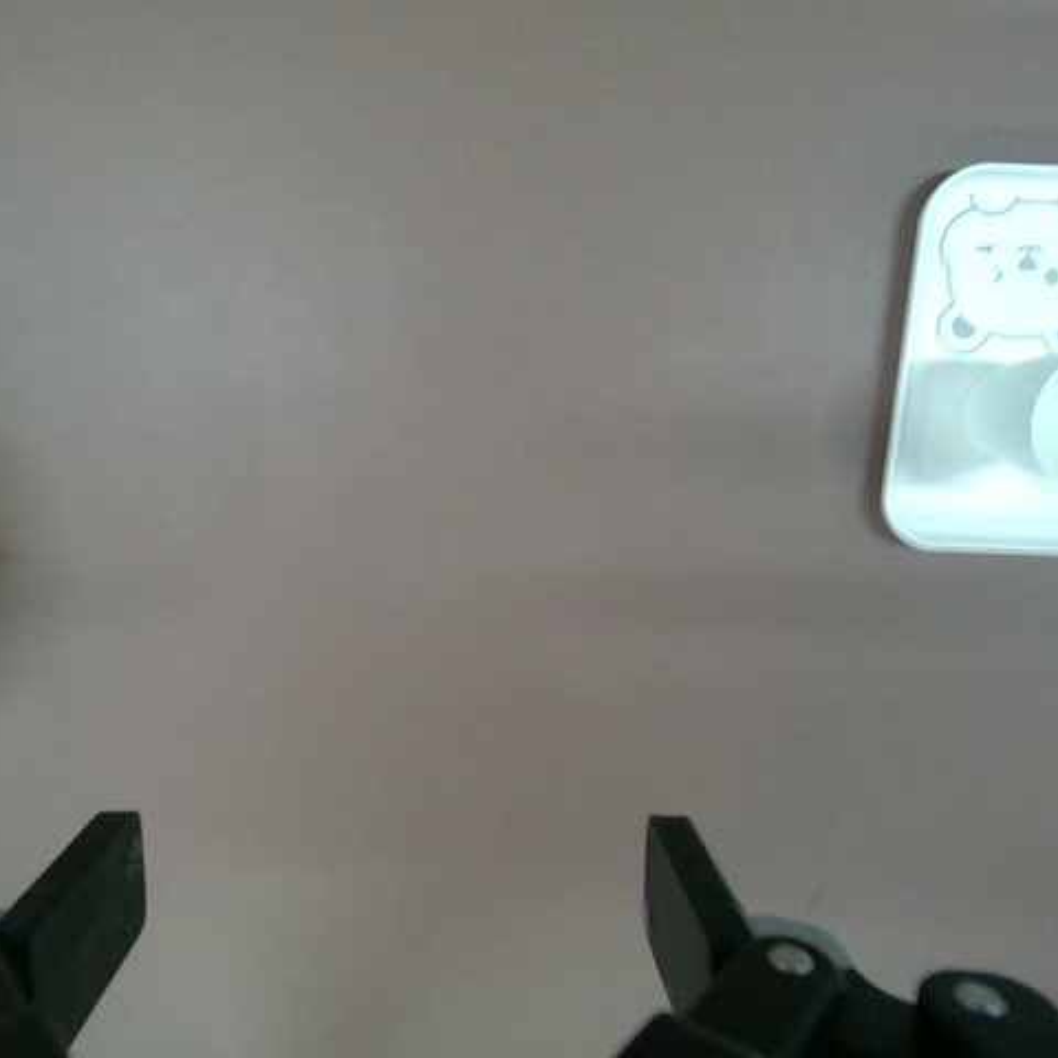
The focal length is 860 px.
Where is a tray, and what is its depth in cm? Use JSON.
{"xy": [968, 474], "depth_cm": 51.3}
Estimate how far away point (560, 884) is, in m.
0.583
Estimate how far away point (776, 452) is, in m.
0.522
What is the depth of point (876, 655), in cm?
54.5
